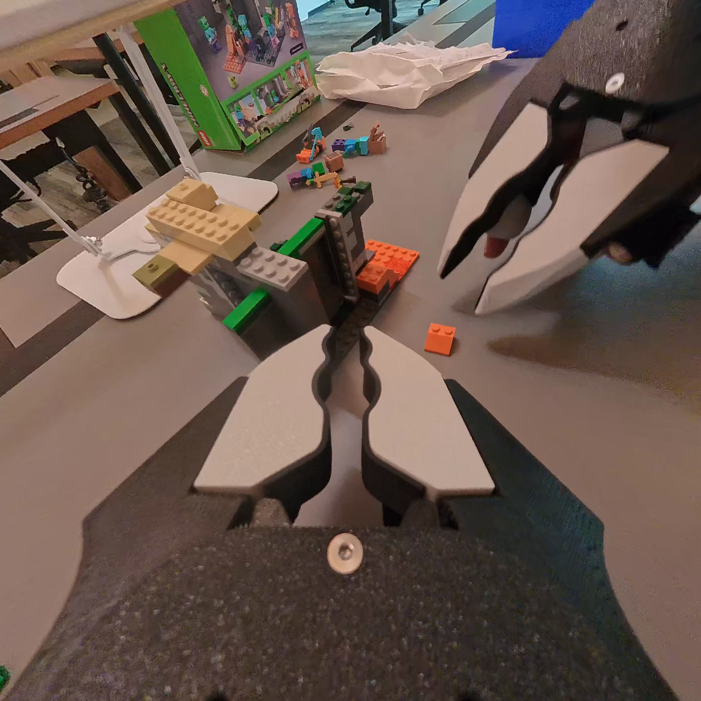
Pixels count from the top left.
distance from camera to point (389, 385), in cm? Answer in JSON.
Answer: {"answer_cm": 9.2}
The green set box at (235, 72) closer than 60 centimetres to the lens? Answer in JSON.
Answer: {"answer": true}
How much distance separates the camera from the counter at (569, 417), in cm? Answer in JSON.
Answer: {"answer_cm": 15.6}
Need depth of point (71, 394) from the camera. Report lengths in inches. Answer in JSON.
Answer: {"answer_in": 9.0}
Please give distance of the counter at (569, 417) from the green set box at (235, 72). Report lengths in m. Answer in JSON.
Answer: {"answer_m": 0.519}
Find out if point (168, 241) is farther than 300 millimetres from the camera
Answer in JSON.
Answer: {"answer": false}
